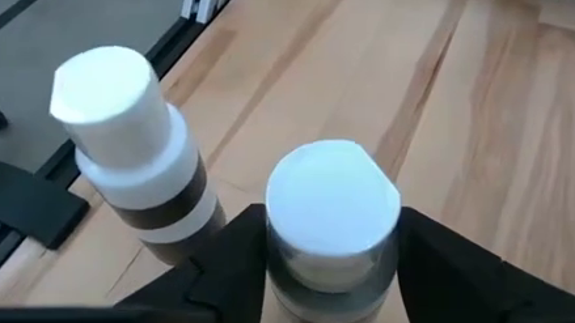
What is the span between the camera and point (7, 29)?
1.595 metres

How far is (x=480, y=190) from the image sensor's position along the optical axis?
0.196 metres

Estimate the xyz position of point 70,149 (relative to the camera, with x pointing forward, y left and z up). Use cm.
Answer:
(22.2, 11.3, 0.6)

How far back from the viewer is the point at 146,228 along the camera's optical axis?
14.4cm

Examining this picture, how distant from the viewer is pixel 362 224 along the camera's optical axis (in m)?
0.086

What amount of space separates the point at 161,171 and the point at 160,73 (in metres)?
0.142

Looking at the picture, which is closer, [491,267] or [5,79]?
[491,267]

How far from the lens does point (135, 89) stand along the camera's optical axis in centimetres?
11.3

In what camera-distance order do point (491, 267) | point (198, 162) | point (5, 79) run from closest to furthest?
point (491, 267)
point (198, 162)
point (5, 79)

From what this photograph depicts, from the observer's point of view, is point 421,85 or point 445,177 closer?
point 445,177

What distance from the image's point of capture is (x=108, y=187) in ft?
0.417

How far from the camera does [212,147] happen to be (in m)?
0.222

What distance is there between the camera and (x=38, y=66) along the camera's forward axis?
1463 millimetres

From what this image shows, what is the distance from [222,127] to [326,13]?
4.28 inches

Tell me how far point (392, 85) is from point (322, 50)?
0.160 feet

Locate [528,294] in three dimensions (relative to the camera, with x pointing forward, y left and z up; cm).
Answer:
(6.2, -3.5, -2.0)

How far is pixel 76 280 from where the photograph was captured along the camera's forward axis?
187 mm

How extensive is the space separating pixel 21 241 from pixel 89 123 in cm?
12.2

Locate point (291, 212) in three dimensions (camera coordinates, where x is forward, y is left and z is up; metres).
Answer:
(0.088, -0.001, -0.010)

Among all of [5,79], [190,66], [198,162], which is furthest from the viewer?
[5,79]

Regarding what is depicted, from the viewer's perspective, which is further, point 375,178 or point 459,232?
point 459,232

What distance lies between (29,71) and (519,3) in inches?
62.37

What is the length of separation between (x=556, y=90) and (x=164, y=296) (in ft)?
0.771
